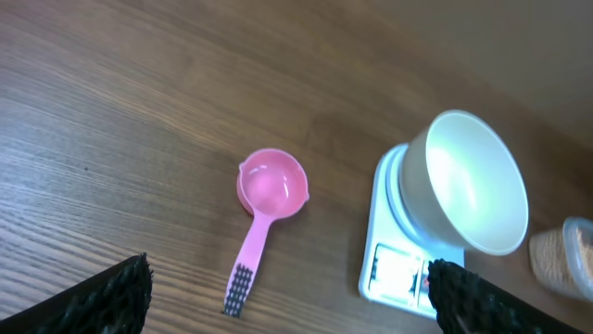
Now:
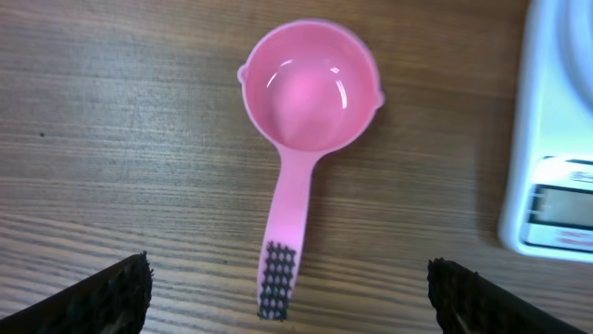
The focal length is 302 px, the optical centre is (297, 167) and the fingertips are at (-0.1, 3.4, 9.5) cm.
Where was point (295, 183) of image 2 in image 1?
[259, 231]
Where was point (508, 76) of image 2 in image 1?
[365, 201]
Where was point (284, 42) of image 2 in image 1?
[265, 156]
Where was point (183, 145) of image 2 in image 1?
[184, 199]
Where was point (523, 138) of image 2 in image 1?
[370, 231]
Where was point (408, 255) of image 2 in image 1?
[309, 294]
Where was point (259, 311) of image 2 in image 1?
[224, 309]
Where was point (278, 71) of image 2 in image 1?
[256, 170]
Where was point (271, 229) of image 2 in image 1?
[240, 256]
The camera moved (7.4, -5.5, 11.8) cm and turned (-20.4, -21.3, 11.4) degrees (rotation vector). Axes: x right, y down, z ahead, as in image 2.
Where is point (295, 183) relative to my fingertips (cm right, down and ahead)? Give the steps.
Same point in image 1: (259, 231)
Lens distortion: small
Without the rotation = (259, 231) rotated by (20.4, 21.3, -11.4) degrees = (376, 117)
Parallax in x = 376 - 295 = 81 px
Pixels from centre = 376 - 297 = 79 px
Depth = (focal length * move right - pixels from centre * move ahead) / parallax = (302 * 7.4 - 79 * 11.8) / 81 = (2234.8 - 932.2) / 81 = 1302.6 / 81 = 16.1 cm
Right of the camera = (x - centre x) * depth / focal length = (295 - 297) * 16.1 / 302 = -0.1 cm
Down from the camera = (y - centre y) * depth / focal length = (183 - 167) * 16.1 / 302 = 0.9 cm
From the fingertips = (right, down, depth) - fingertips = (-0.1, 0.9, 16.1) - (-0.1, 3.4, 9.5) = (0.0, -2.5, 6.6) cm
Between the fingers? no
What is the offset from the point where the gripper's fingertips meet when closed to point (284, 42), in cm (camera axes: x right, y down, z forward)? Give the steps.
Same point in image 1: (265, 156)
Lens distortion: small
Without the rotation = (265, 156) rotated by (20.4, 21.3, -11.4) degrees = (368, 35)
Parallax in x = 368 - 284 = 84 px
Pixels from centre = 368 - 297 = 71 px
Depth = (focal length * move right - pixels from centre * move ahead) / parallax = (302 * 7.4 - 71 * 11.8) / 84 = (2234.8 - 837.8) / 84 = 1397 / 84 = 16.6 cm
Right of the camera = (x - centre x) * depth / focal length = (284 - 297) * 16.6 / 302 = -0.7 cm
Down from the camera = (y - centre y) * depth / focal length = (42 - 167) * 16.6 / 302 = -6.9 cm
From the fingertips = (right, down, depth) - fingertips = (-0.7, -6.9, 16.6) - (-0.1, 3.4, 9.5) = (-0.6, -10.3, 7.1) cm
Between the fingers? no
